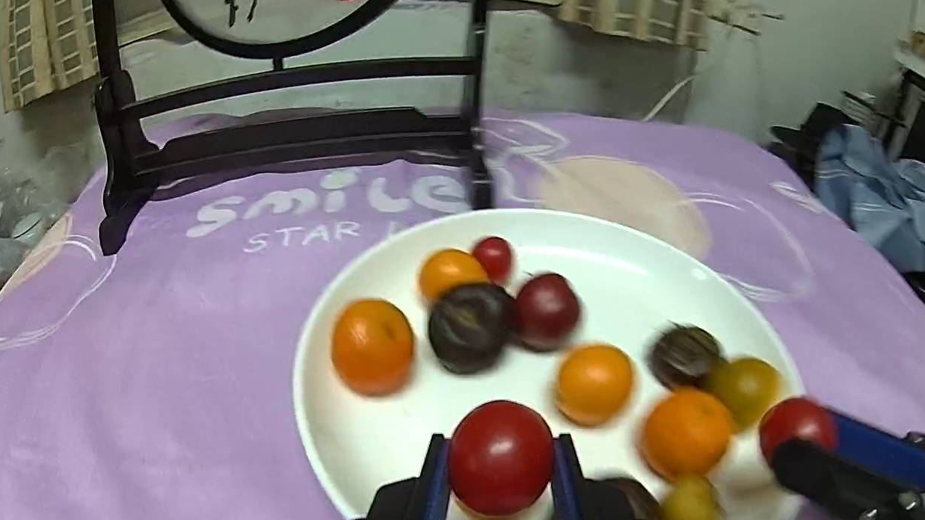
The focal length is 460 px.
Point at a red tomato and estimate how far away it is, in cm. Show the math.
Position in the image: (501, 457)
Edges: (448, 460), (552, 460)
Size in pixels = 552 - 448 = 104 px
True size ~ 2.6 cm
Depth = focal length * true size / size in pixels = 460 * 2.6 / 104 = 11.5 cm
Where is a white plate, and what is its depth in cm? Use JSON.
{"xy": [649, 244], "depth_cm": 29.4}
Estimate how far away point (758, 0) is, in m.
0.828
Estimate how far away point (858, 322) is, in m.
0.297
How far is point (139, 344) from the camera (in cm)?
22.0
